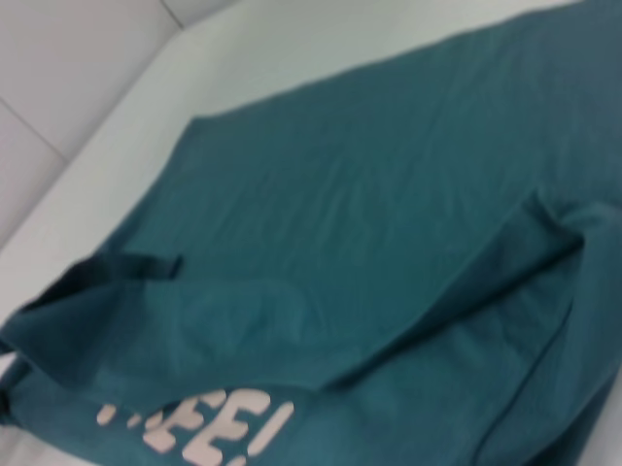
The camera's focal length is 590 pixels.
A string stretched from pixel (556,424) to pixel (31,206) would measure 87 centimeters.
The range from the camera to pixel (556,424) is 25 centimeters.
From the camera's viewpoint, the farther of pixel (507,310) and pixel (194,170) is pixel (194,170).
The scene depth at pixel (109,129) is 96 centimeters.
The distance from the camera to pixel (155,428) comes out to 39 centimeters.
The distance from the camera to pixel (31,206) comes out to 92 centimeters.
In the real scene, pixel (507,310) and pixel (155,428) are separated by 24 centimeters, point to point.
